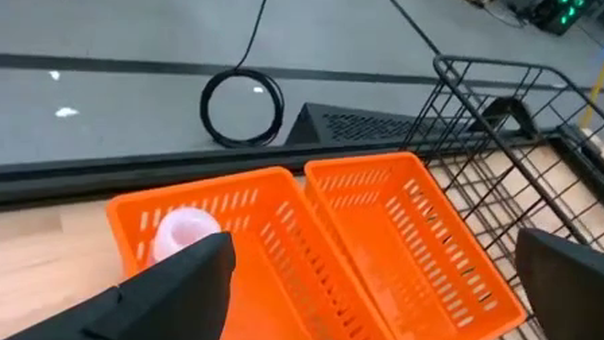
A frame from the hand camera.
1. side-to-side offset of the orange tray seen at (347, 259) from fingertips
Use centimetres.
0.4 left
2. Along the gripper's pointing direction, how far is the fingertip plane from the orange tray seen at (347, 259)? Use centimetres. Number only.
14.8
